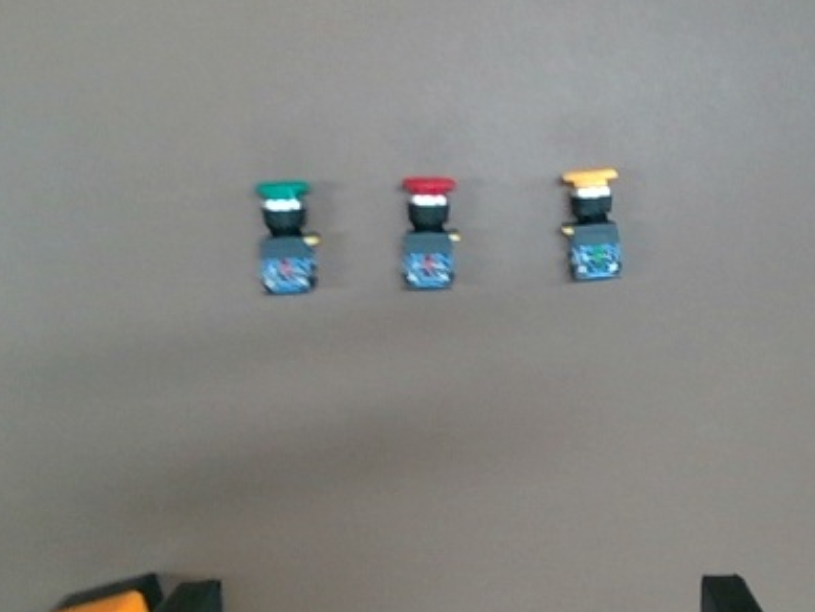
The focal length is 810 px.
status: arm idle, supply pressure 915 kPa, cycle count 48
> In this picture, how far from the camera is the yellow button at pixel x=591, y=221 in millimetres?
589
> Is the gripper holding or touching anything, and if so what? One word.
Nothing
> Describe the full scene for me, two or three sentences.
Three push-button-like parts lie on a plain grey surface, with green, red and yellow caps from left to right. Each has a white ring under the cap, a black collar and a dark grey body with a blue patterned end. Dark parts of the gripper show at the bottom corners, with a bit of orange on the left.
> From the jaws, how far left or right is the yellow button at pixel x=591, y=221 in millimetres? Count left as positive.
-70
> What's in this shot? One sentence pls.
Three small components with coloured mushroom-shaped caps are laid out in a row on a plain grey surface, with dark gripper parts at the bottom edge.
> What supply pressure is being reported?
The supply pressure is 915 kPa.
